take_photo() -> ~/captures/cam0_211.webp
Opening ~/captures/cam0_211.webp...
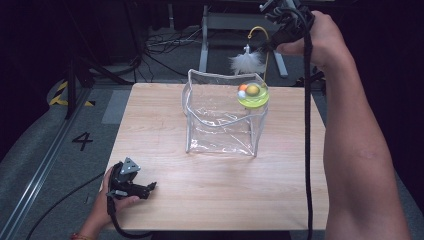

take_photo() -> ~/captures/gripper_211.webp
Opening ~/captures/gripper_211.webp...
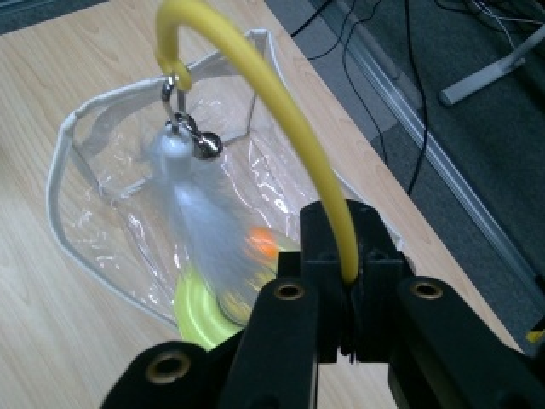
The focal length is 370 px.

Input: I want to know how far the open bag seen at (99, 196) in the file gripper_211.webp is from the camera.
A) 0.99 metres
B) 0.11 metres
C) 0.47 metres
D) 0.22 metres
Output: C)
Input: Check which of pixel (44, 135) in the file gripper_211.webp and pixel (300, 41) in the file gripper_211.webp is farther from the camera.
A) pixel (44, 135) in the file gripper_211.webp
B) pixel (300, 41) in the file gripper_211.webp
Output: B)
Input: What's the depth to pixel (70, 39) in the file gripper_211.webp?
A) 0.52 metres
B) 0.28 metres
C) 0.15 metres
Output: A)
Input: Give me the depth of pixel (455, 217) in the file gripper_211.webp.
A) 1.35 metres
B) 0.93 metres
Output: A)
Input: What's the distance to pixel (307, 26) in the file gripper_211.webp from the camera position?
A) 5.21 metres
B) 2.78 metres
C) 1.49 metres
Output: C)
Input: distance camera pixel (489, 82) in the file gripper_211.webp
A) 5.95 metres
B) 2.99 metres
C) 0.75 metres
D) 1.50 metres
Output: D)
